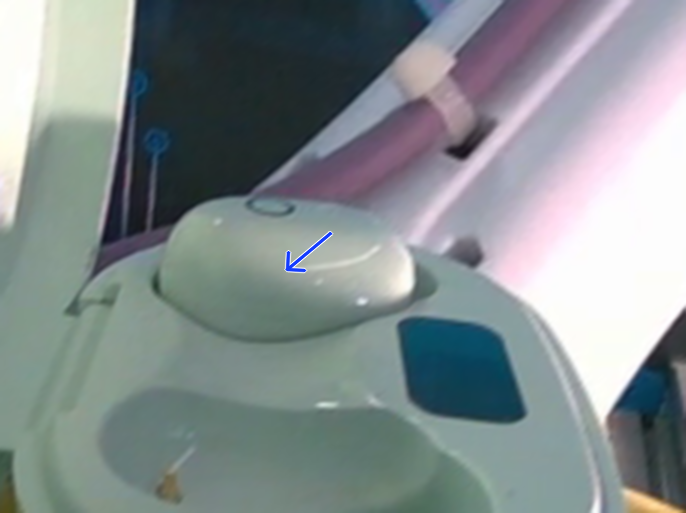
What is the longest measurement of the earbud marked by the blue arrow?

22 millimeters

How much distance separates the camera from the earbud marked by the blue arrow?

96 millimeters

